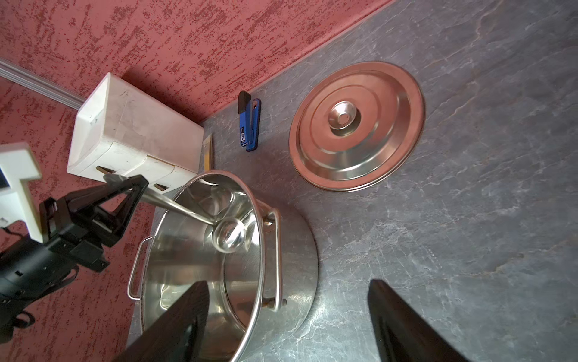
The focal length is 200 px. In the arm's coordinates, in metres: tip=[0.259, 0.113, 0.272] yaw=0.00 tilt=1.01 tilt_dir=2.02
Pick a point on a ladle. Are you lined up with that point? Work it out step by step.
Ladle: pixel (228, 235)
Spot straight below the gripper: (388, 279)
Offset right in the picture ~ -0.298 m
Offset up in the picture ~ 0.074 m
Picture right, in the arm's axes = (cos(yaw), sin(yaw)) = (cos(0.00), sin(0.00)) = (1.000, 0.000)
Picture up, in the arm's axes = (-sin(yaw), cos(yaw)) = (0.000, 1.000)
Move = offset right * picture right + offset up * picture up = -0.298 * (1.000, 0.000) + 0.074 * (0.000, 1.000) = (-0.298, 0.074) m
Target = tip + move = (0.259, 0.113) + (-0.298, 0.074) = (-0.039, 0.187) m
Distance to move = sqrt((-0.298)**2 + 0.074**2) = 0.307 m
Lined up (within 0.02 m)? 0.307 >= 0.02, so no
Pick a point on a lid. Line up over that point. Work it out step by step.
Lid: pixel (356, 125)
Spot straight below the gripper: (388, 279)
Offset right in the picture ~ -0.008 m
Offset up in the picture ~ 0.242 m
Picture right, in the arm's axes = (cos(yaw), sin(yaw)) = (cos(0.00), sin(0.00)) = (1.000, 0.000)
Picture up, in the arm's axes = (-sin(yaw), cos(yaw)) = (0.000, 1.000)
Move = offset right * picture right + offset up * picture up = -0.008 * (1.000, 0.000) + 0.242 * (0.000, 1.000) = (-0.008, 0.242) m
Target = tip + move = (0.259, 0.113) + (-0.008, 0.242) = (0.251, 0.355) m
Distance to move = sqrt((-0.008)**2 + 0.242**2) = 0.242 m
Lined up to begin with (within 0.02 m)? 0.242 >= 0.02, so no
